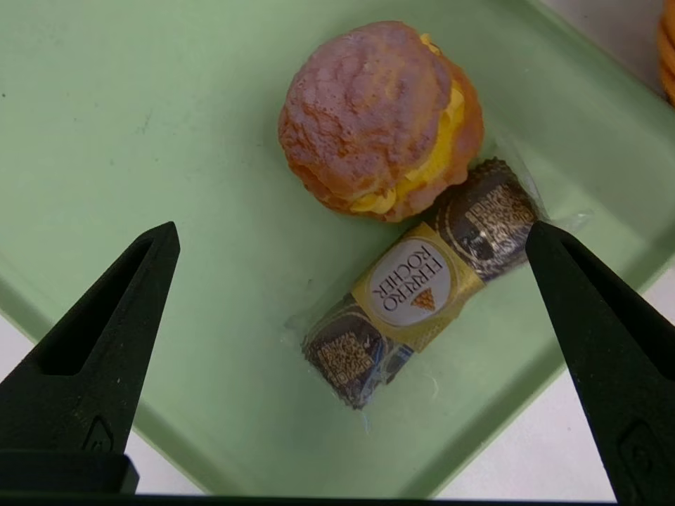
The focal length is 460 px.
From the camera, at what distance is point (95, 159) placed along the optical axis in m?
0.221

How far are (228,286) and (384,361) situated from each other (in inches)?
3.32

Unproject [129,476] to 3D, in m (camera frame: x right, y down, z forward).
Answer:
(-0.025, 0.027, 0.053)

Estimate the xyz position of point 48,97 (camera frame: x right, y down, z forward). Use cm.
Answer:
(-14.5, -7.8, 21.9)

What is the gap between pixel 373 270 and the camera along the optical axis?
7.43 inches

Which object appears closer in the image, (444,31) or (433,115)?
(433,115)

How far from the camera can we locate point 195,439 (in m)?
0.232

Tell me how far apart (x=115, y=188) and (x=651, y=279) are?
0.809ft

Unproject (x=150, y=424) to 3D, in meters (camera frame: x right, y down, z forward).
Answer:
(-0.098, 0.090, 0.232)

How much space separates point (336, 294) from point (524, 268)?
85 mm

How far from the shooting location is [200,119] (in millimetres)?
214

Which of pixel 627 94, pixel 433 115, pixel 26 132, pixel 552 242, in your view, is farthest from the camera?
pixel 26 132

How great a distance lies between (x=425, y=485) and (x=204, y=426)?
4.47 inches

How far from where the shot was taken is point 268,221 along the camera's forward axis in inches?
8.50

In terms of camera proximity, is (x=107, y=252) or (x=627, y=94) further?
(x=107, y=252)

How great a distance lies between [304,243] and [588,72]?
140mm

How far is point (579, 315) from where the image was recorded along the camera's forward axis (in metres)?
0.096

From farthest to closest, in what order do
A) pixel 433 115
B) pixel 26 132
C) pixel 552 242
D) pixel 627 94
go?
pixel 26 132, pixel 627 94, pixel 433 115, pixel 552 242

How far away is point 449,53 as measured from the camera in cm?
20.0

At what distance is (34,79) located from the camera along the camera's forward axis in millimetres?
219

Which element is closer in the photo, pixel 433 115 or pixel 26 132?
pixel 433 115

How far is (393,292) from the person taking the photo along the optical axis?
7.09 inches

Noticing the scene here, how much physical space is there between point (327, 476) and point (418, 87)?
18.6cm
